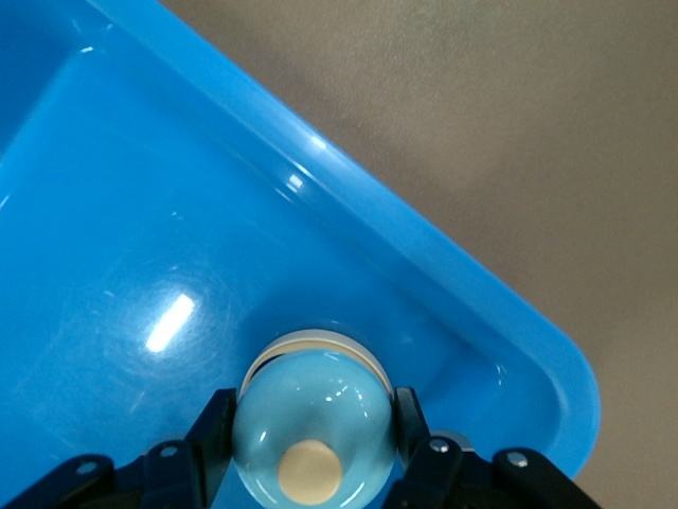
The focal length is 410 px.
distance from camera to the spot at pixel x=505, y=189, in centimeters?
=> It's about 16.4cm away.
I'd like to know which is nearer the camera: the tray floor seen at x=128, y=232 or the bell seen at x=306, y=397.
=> It's the bell.
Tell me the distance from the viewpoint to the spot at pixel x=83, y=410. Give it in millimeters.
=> 174mm or so.
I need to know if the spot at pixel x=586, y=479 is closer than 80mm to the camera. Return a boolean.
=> False
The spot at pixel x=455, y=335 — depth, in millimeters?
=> Maybe 166mm.
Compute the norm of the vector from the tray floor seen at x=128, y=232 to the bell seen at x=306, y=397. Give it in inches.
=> approx 3.9in
